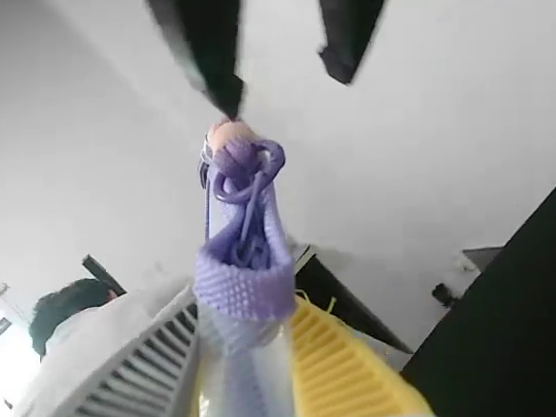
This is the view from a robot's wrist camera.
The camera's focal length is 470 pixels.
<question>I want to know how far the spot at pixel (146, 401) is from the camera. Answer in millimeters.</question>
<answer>approximately 108 mm</answer>
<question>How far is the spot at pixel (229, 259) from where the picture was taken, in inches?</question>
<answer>approximately 5.4 in</answer>
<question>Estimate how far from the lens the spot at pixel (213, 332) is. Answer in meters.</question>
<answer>approximately 0.132 m</answer>
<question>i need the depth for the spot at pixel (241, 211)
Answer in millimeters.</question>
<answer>approximately 146 mm</answer>
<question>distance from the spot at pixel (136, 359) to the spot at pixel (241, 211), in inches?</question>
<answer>approximately 2.1 in</answer>
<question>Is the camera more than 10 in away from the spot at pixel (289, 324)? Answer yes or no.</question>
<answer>no</answer>
